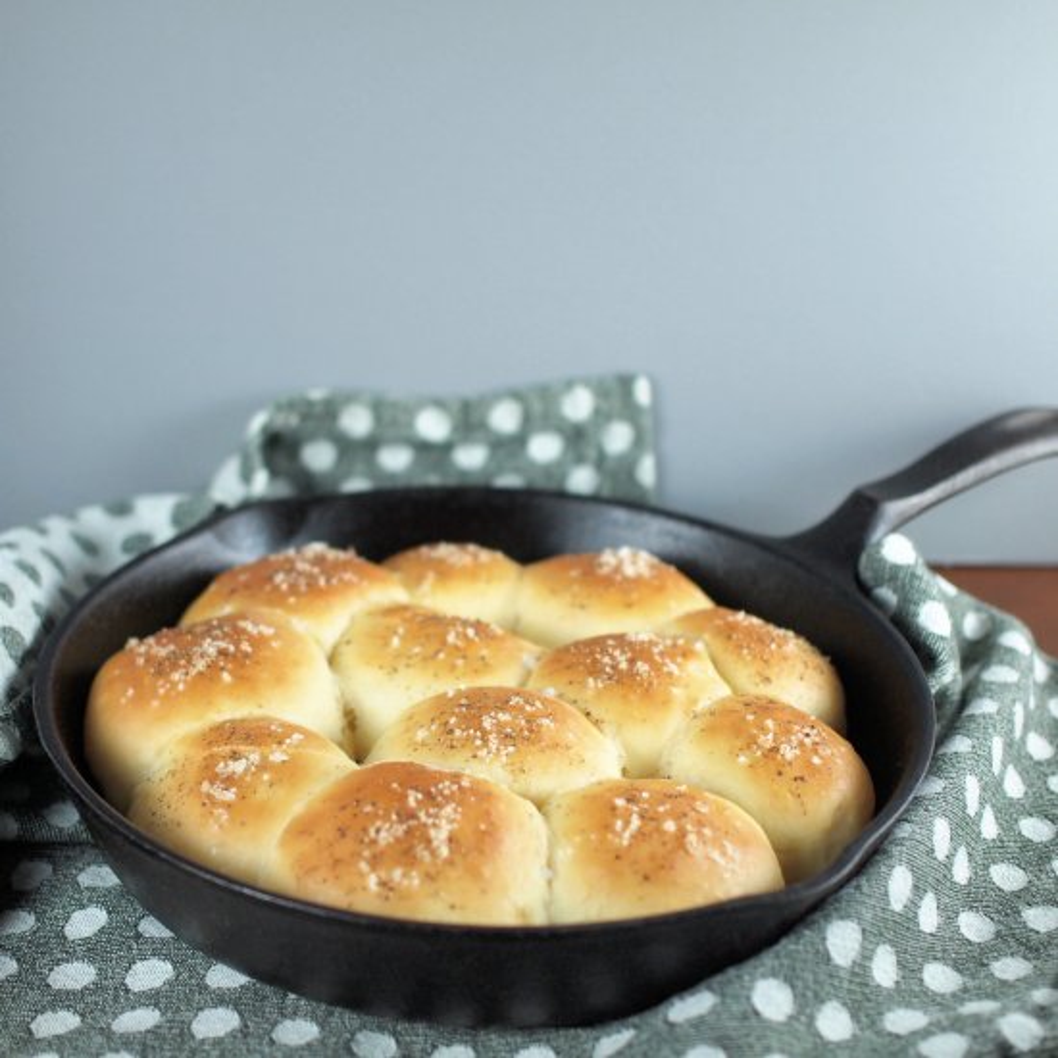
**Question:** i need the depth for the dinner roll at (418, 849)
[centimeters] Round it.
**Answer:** 57 cm.

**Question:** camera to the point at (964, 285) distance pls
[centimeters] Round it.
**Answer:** 82 cm.

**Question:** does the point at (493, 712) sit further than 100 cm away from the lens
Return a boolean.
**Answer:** False

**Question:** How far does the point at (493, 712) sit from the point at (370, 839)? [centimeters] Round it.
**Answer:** 7 cm.

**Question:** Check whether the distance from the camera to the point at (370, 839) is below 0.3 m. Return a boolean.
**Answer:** False

